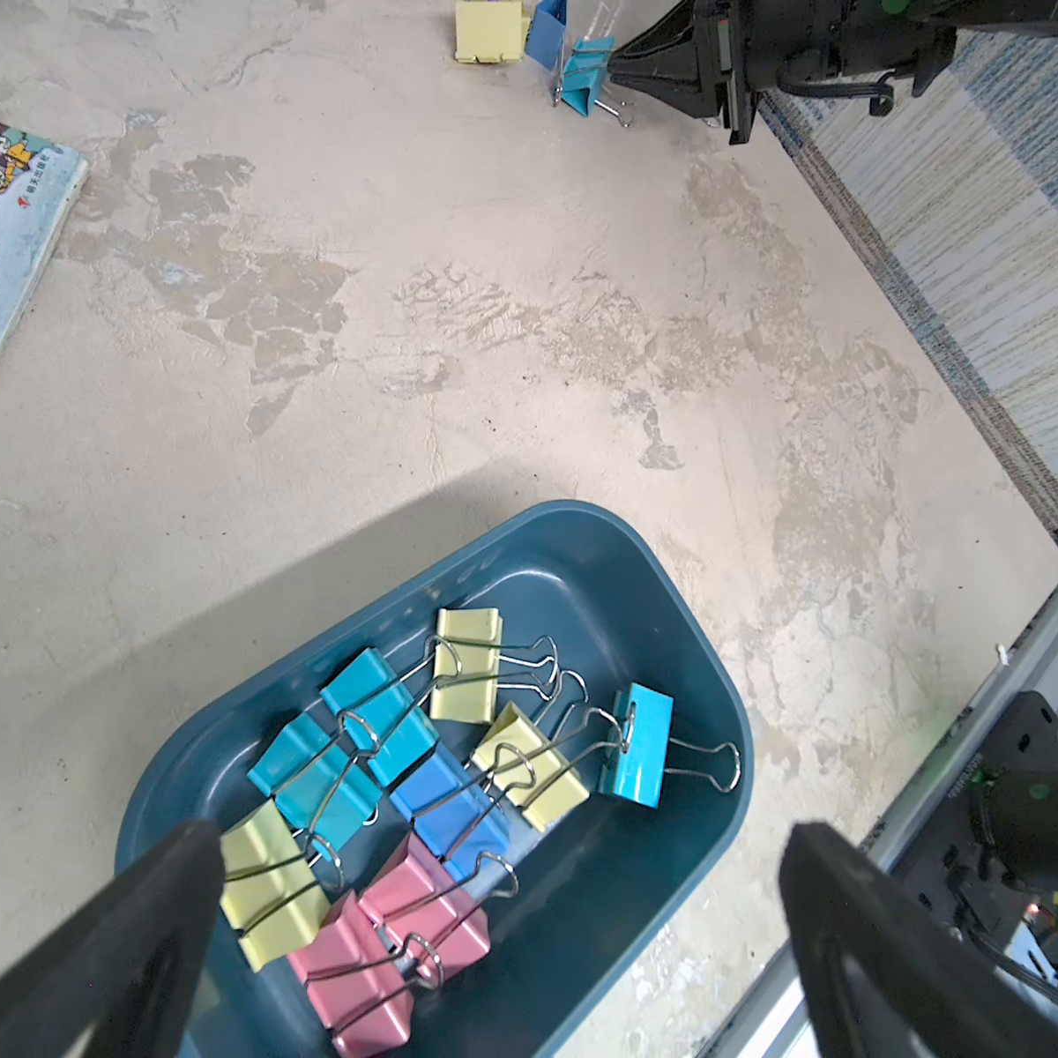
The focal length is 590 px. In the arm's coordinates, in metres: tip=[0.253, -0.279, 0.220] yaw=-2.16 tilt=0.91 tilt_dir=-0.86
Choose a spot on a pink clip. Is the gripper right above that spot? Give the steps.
Pink clip: at (405, 905)
Where the gripper would land: (373, 804)
Error right in the image ≈ 0.017 m
Error up in the image ≈ -0.037 m
Image right, in the arm's axes = (cos(yaw), sin(yaw)) = (cos(-2.16), sin(-2.16)) = (-0.556, -0.831)
Image up, in the arm's axes = (-sin(yaw), cos(yaw)) = (0.831, -0.556)
Move = error right × image right + error up × image up = 0.017 × (-0.556, -0.831) + (-0.037) × (0.831, -0.556) = (-0.040, 0.006) m
New position = tip + move = (0.253, -0.279) + (-0.040, 0.006) = (0.213, -0.273) m
Distance to move = √((-0.040)² + 0.006²) = 0.040 m
Lined up (within 0.02 m)? 0.040 ≥ 0.02, so no
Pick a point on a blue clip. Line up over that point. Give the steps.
Blue clip: at (363, 689)
Where the gripper would land: (373, 804)
Error right in the image ≈ -0.008 m
Error up in the image ≈ 0.044 m
Image right, in the arm's axes = (cos(yaw), sin(yaw)) = (cos(-2.16), sin(-2.16)) = (-0.556, -0.831)
Image up, in the arm's axes = (-sin(yaw), cos(yaw)) = (0.831, -0.556)
Move = error right × image right + error up × image up = -0.008 × (-0.556, -0.831) + 0.044 × (0.831, -0.556) = (0.041, -0.018) m
New position = tip + move = (0.253, -0.279) + (0.041, -0.018) = (0.294, -0.297) m
Distance to move = √(0.041² + (-0.018)²) = 0.045 m
Lined up to begin with (within 0.02 m)? 0.045 ≥ 0.02, so no
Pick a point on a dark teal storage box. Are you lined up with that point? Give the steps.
Dark teal storage box: at (569, 570)
Where the gripper would land: (373, 804)
Error right in the image ≈ 0.099 m
Error up in the image ≈ 0.109 m
Image right, in the arm's axes = (cos(yaw), sin(yaw)) = (cos(-2.16), sin(-2.16)) = (-0.556, -0.831)
Image up, in the arm's axes = (-sin(yaw), cos(yaw)) = (0.831, -0.556)
Move = error right × image right + error up × image up = 0.099 × (-0.556, -0.831) + 0.109 × (0.831, -0.556) = (0.036, -0.143) m
New position = tip + move = (0.253, -0.279) + (0.036, -0.143) = (0.289, -0.422) m
Distance to move = √(0.036² + (-0.143)²) = 0.147 m
Lined up (within 0.02 m)? 0.147 ≥ 0.02, so no
